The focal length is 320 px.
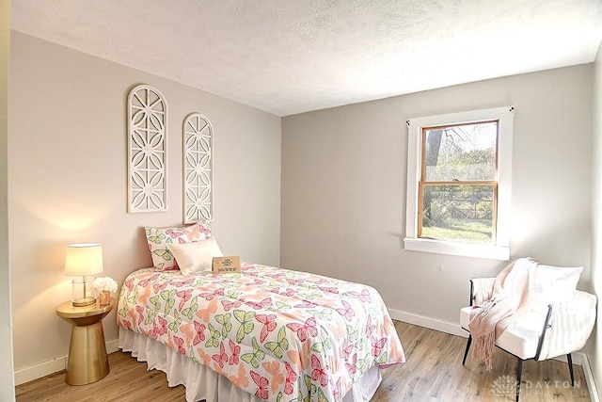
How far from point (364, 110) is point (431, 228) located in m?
1.59

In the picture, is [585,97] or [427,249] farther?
[427,249]

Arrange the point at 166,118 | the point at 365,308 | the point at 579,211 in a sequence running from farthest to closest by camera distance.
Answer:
the point at 166,118
the point at 579,211
the point at 365,308

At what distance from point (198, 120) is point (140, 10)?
156 cm

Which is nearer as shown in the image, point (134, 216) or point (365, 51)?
point (365, 51)

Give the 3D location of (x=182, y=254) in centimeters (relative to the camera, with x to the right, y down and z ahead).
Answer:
(-107, 48, 292)

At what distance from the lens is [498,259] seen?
308 centimetres

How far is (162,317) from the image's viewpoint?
8.05ft

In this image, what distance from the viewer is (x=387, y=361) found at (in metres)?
2.37

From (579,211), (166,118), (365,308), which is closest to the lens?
(365,308)

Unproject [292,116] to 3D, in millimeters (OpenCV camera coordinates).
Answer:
(-126, -1197, 4574)

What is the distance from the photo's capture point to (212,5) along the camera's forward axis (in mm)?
1955

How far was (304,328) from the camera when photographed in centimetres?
185

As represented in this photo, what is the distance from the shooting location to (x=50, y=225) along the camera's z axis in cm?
252

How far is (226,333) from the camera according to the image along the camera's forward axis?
6.75 feet

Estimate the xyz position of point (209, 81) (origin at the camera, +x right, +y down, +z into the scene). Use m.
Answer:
(-0.94, -1.22, 3.31)

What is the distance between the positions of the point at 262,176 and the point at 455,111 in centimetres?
244

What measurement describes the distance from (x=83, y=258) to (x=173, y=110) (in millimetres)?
1663

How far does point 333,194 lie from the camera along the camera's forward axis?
421 cm

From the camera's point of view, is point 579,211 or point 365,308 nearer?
point 365,308

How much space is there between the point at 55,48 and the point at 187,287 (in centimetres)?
213

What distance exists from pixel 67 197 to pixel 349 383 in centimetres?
255

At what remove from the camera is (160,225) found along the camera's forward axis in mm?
3252
